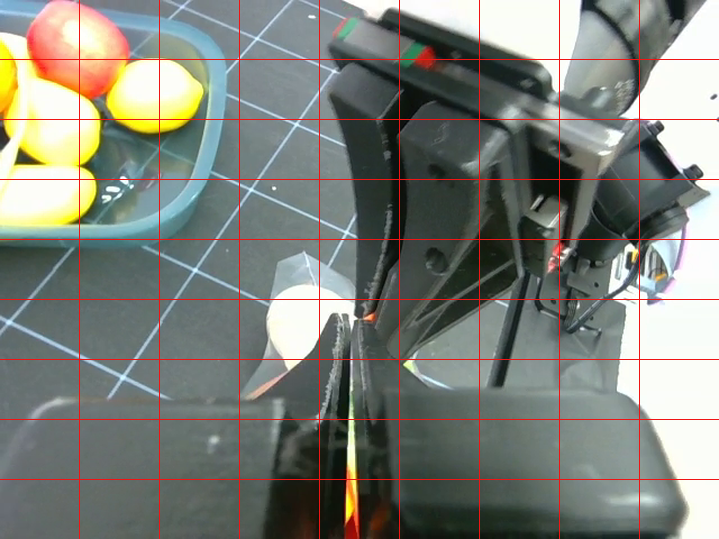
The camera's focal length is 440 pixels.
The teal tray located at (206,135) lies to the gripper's left.
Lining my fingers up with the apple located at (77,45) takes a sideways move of 9.4 inches left.
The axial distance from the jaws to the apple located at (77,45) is 12.3 inches.
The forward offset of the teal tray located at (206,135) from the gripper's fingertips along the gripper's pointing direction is 10.0 inches.
